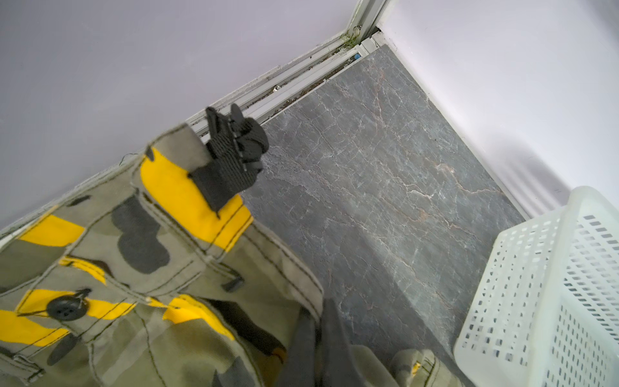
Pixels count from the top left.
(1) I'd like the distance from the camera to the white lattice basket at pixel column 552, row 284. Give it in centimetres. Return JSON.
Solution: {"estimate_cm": 19.6}
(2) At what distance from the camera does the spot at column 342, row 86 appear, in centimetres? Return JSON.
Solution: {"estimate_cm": 31.2}
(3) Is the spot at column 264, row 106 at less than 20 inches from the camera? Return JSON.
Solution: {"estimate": true}
